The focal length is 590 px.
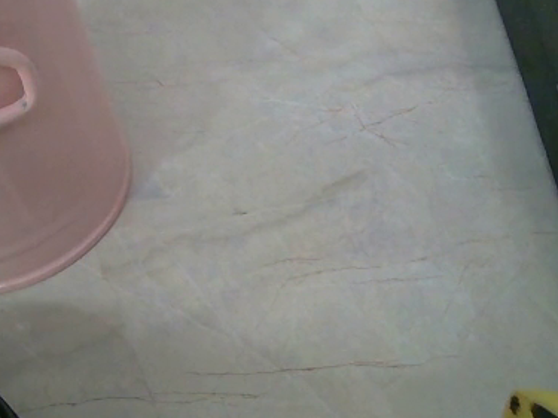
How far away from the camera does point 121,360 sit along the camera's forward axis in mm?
168

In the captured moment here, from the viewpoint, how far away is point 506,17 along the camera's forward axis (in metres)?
0.25

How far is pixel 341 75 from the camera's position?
24.3cm

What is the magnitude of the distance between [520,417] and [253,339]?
0.09m

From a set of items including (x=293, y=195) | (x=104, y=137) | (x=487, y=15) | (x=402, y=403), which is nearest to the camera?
(x=402, y=403)

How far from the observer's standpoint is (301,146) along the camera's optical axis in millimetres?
219

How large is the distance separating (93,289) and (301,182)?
0.263ft

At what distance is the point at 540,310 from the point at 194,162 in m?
0.12

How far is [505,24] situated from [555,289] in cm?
12.4

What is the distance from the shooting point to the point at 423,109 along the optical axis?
22.8 cm

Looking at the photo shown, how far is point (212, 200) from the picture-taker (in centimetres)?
20.4

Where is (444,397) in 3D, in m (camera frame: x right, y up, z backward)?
(0.043, -0.050, -0.161)

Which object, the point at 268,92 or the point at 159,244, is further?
the point at 268,92

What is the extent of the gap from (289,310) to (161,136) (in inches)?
3.54

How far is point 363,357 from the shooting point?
0.17 meters

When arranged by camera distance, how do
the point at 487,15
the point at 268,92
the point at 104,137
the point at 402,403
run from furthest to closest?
1. the point at 487,15
2. the point at 268,92
3. the point at 104,137
4. the point at 402,403

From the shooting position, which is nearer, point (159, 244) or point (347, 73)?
point (159, 244)

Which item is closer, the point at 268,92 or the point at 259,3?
the point at 268,92

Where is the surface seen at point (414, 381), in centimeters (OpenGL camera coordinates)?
(3.6, -4.6, -16.4)

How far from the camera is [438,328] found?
0.569 feet

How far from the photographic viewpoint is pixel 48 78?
0.14 metres

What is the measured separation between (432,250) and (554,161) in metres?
0.05

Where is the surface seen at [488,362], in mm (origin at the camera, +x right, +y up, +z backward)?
(56, -41, -167)
